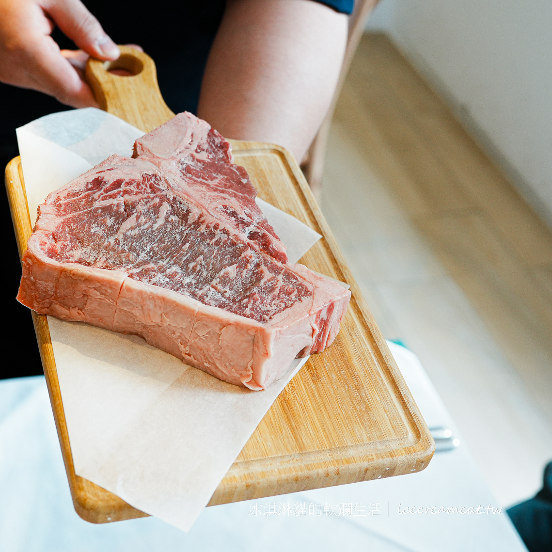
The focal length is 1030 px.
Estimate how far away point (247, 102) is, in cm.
97.7
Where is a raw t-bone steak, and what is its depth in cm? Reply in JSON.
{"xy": [181, 260], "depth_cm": 80.6}
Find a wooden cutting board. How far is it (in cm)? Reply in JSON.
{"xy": [327, 388], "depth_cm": 77.8}
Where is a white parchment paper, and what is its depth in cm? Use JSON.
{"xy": [134, 378], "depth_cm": 76.9}
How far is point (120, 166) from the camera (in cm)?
84.5
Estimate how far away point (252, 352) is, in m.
0.757
